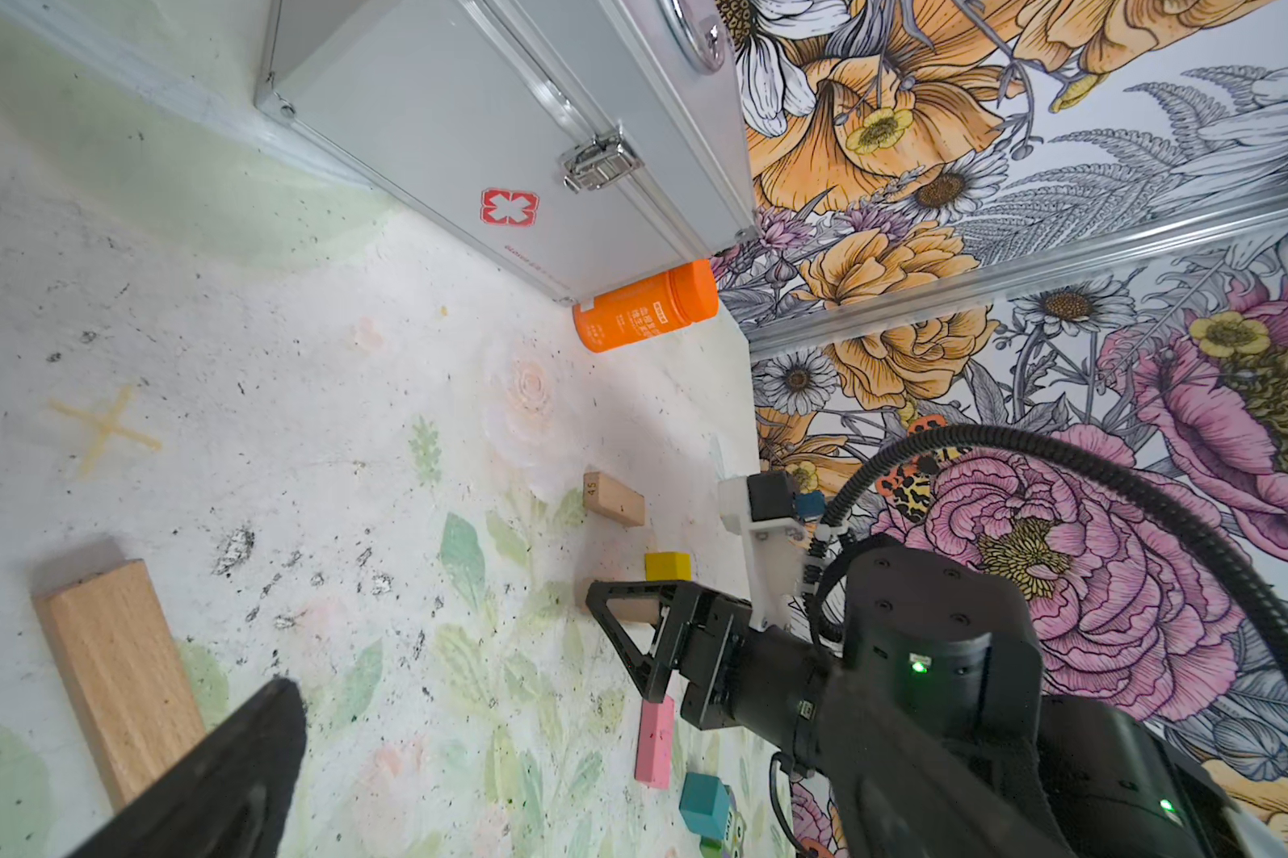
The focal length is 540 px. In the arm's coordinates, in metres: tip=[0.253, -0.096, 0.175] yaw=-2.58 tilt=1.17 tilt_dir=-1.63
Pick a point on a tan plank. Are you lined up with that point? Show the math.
Tan plank: pixel (104, 622)
Going straight down, the gripper lands at: (173, 678)
Error right in the picture: about -0.023 m
Error up in the picture: about 0.017 m
Picture right, in the arm's axes = (cos(yaw), sin(yaw)) = (cos(-2.58), sin(-2.58)) = (-0.846, -0.533)
Picture up, in the arm's axes = (-sin(yaw), cos(yaw)) = (0.533, -0.846)
Move = error right * picture right + error up * picture up = -0.023 * (-0.846, -0.533) + 0.017 * (0.533, -0.846) = (0.029, -0.002) m
New position = tip + move = (0.253, -0.096) + (0.029, -0.002) = (0.282, -0.098) m
Distance to move = sqrt(0.029^2 + (-0.002)^2) = 0.029 m
Lined up (within 0.02 m)? 0.029 >= 0.02, so no
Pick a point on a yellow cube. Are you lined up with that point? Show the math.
Yellow cube: pixel (680, 562)
Going straight down, the gripper lands at: (173, 678)
Error right in the picture: about 0.366 m
Error up in the picture: about 0.066 m
Picture right, in the arm's axes = (cos(yaw), sin(yaw)) = (cos(-2.58), sin(-2.58)) = (-0.846, -0.533)
Picture up, in the arm's axes = (-sin(yaw), cos(yaw)) = (0.533, -0.846)
Move = error right * picture right + error up * picture up = 0.366 * (-0.846, -0.533) + 0.066 * (0.533, -0.846) = (-0.274, -0.251) m
New position = tip + move = (0.253, -0.096) + (-0.274, -0.251) = (-0.021, -0.347) m
Distance to move = sqrt((-0.274)^2 + (-0.251)^2) = 0.372 m
Lined up (within 0.02 m)? 0.372 >= 0.02, so no
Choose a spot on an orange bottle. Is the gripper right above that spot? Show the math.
Orange bottle: pixel (664, 303)
Going straight down, the gripper lands at: (173, 678)
Error right in the picture: about 0.252 m
Error up in the picture: about 0.231 m
Picture right, in the arm's axes = (cos(yaw), sin(yaw)) = (cos(-2.58), sin(-2.58)) = (-0.846, -0.533)
Picture up, in the arm's axes = (-sin(yaw), cos(yaw)) = (0.533, -0.846)
Move = error right * picture right + error up * picture up = 0.252 * (-0.846, -0.533) + 0.231 * (0.533, -0.846) = (-0.090, -0.330) m
New position = tip + move = (0.253, -0.096) + (-0.090, -0.330) = (0.163, -0.426) m
Distance to move = sqrt((-0.090)^2 + (-0.330)^2) = 0.342 m
Lined up (within 0.02 m)? 0.342 >= 0.02, so no
